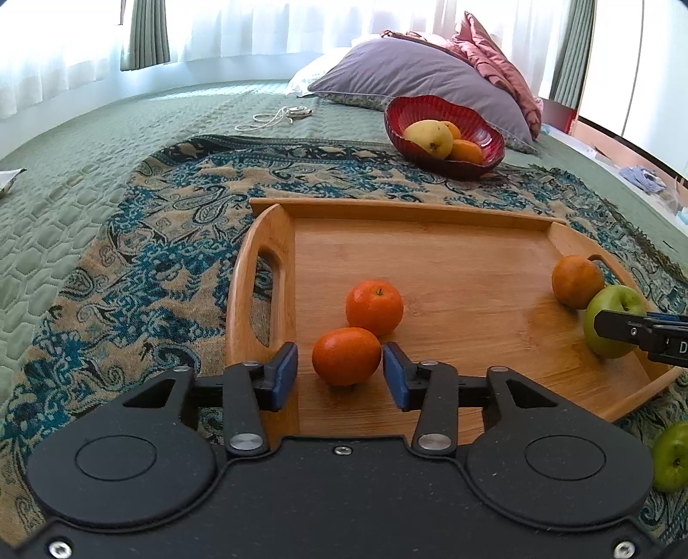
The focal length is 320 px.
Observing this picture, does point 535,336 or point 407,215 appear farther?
point 407,215

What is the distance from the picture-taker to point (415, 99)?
0.523 meters

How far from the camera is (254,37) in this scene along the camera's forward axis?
1.178m

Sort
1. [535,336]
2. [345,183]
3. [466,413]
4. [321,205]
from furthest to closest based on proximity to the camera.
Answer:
[345,183] → [321,205] → [535,336] → [466,413]

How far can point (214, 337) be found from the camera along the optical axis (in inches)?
7.50

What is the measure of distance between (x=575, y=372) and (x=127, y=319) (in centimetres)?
32.6

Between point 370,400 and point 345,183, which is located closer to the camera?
point 370,400

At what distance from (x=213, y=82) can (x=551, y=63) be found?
179.4cm

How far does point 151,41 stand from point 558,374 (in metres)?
1.701

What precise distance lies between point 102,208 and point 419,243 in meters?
0.370

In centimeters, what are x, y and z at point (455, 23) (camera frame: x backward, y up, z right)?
(-111.8, 118.0, 53.7)

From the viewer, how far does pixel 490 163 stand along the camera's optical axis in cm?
45.2

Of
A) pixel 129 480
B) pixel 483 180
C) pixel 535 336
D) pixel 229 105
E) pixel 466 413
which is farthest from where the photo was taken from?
pixel 229 105

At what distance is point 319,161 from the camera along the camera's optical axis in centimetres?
43.2

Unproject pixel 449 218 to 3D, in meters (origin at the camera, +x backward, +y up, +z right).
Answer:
(-0.314, 0.053, 0.110)

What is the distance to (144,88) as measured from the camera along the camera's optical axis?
124.0 centimetres

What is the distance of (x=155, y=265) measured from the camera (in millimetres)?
233

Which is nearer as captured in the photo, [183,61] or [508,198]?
[508,198]

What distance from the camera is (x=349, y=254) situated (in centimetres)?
26.1

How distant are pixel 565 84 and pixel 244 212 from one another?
1846mm

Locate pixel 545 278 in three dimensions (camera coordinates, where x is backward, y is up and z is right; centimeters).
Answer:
(-26.3, -0.8, 19.5)

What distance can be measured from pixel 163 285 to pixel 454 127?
52.1cm

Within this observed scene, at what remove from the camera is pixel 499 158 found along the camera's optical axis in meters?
0.452
